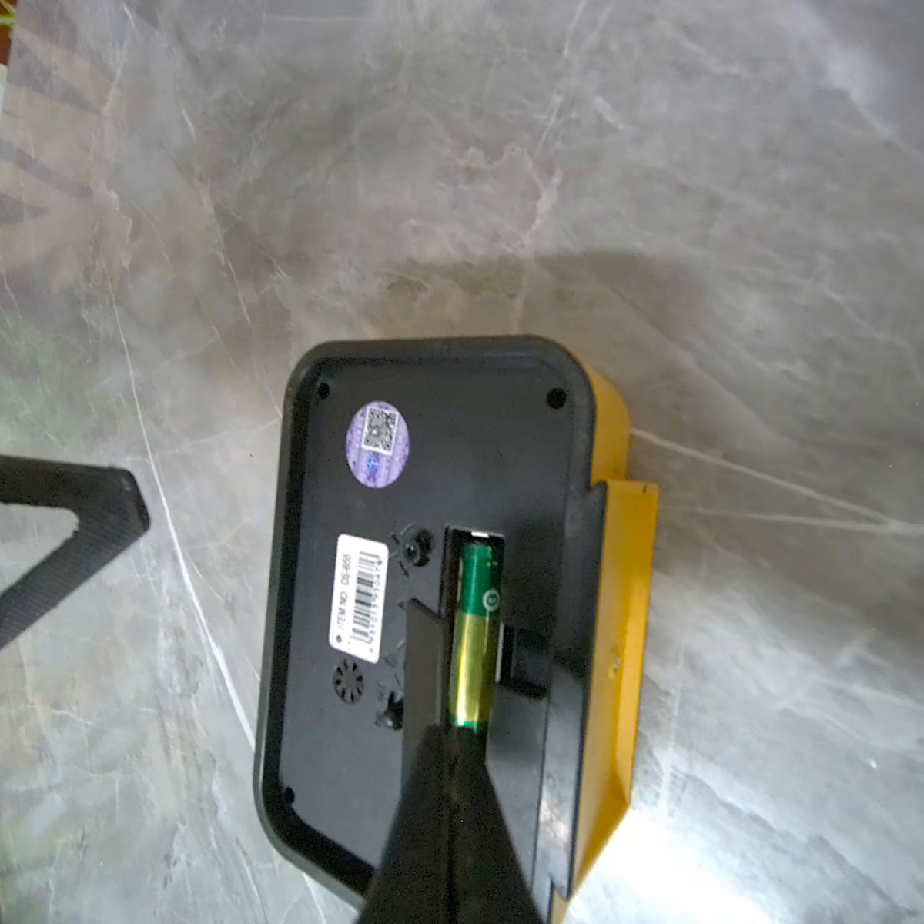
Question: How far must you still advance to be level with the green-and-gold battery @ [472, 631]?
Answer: Roughly 0.034 m ahead of the tips.

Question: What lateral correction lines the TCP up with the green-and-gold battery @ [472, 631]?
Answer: About 0.007 m to the right, I think.

